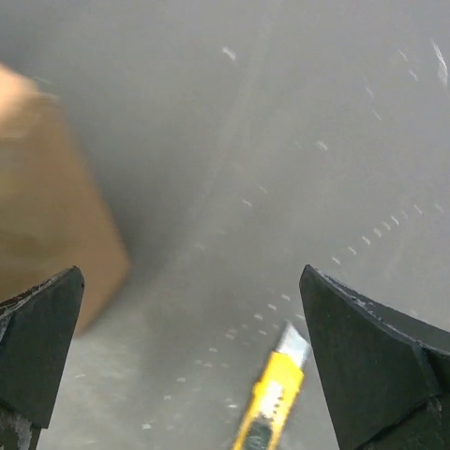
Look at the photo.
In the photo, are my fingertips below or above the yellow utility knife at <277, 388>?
Above
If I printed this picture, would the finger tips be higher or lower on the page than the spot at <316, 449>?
Higher
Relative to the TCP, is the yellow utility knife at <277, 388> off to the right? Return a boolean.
True
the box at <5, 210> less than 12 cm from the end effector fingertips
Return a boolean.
True
